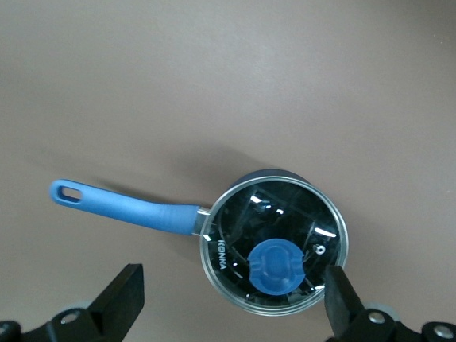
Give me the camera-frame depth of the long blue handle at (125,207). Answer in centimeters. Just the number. 34.5
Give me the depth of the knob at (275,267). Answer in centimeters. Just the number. 32.2
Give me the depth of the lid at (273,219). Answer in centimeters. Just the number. 35.7
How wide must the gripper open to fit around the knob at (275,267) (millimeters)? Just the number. 56
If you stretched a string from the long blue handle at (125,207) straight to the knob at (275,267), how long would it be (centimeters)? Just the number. 17.8
